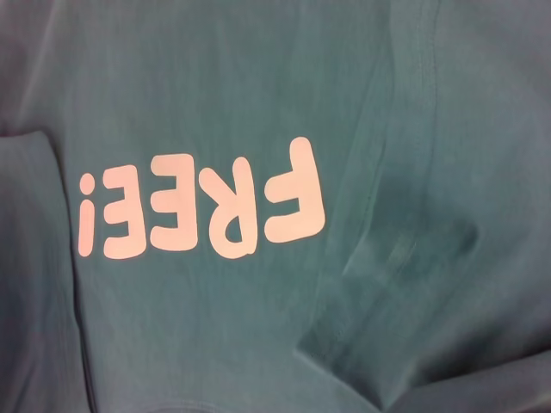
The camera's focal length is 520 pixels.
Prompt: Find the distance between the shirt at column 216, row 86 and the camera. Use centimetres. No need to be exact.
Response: About 28 cm.

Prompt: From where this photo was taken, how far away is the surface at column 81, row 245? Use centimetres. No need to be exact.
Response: About 33 cm.

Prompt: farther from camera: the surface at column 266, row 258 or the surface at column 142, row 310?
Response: The surface at column 142, row 310.

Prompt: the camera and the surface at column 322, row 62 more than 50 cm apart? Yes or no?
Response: No.

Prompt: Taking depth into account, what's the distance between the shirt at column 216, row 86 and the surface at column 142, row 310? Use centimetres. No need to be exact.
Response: About 13 cm.

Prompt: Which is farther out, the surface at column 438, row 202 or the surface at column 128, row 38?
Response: The surface at column 128, row 38.

